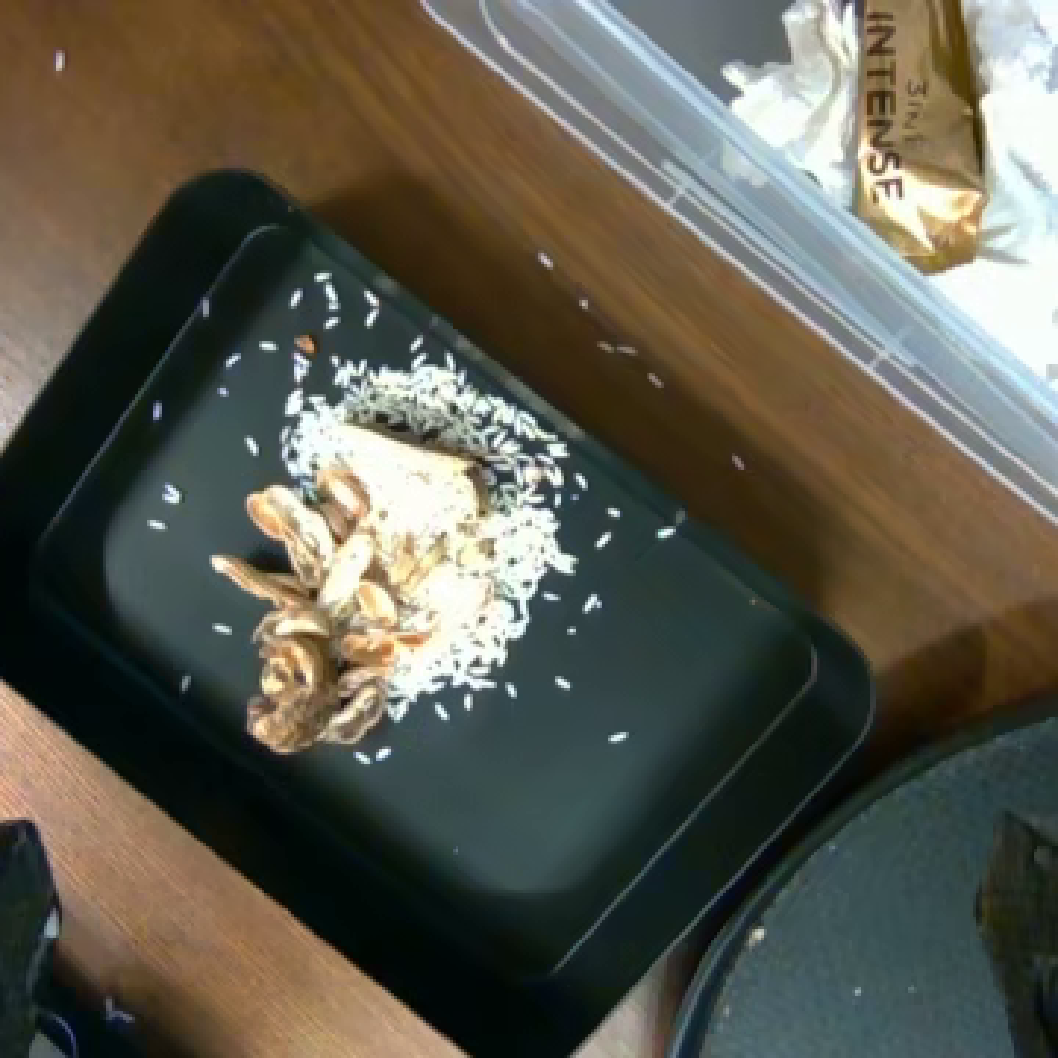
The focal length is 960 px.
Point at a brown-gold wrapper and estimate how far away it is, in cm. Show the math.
Position in the image: (918, 101)
Edge pixels: (859, 136), (980, 136)
Size in the image = 980 − 859 = 121 px
Physical size ≈ 3.5 cm
Distance = focal length × physical size ÷ size in the image = 960 × 3.5 ÷ 121 = 27.8 cm
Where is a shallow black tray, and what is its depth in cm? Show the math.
Position in the image: (501, 862)
Edge pixels: (58, 370), (719, 894)
Size in the image = √((719 − 58)² + (894 − 370)²) = 844 px
Physical size ≈ 28.2 cm
Distance = focal length × physical size ÷ size in the image = 960 × 28.2 ÷ 844 = 32.1 cm
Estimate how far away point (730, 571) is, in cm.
32.5
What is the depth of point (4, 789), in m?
0.37
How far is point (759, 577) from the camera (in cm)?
31.6
